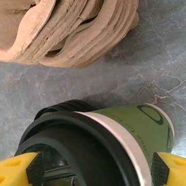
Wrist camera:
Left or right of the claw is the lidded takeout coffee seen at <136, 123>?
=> right
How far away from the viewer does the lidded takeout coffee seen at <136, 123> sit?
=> 16.0 cm
